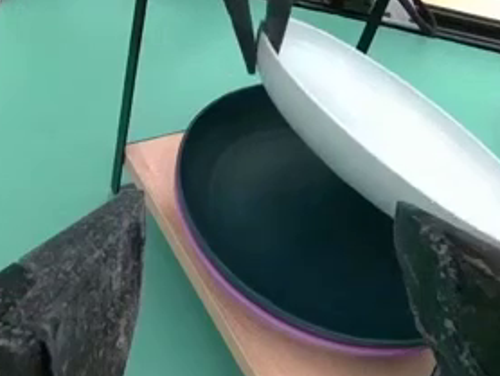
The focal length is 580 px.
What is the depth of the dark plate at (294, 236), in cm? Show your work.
Physical size ~ 16.4 cm
Edges: (187, 129), (404, 350)
Size in the image = sqrt((404 - 187)**2 + (350 - 129)**2) = 310 px
Depth = focal length * physical size / size in the image = 580 * 16.4 / 310 = 30.7 cm
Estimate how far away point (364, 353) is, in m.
0.280
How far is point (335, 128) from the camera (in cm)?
24.0
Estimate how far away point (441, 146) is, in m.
0.342
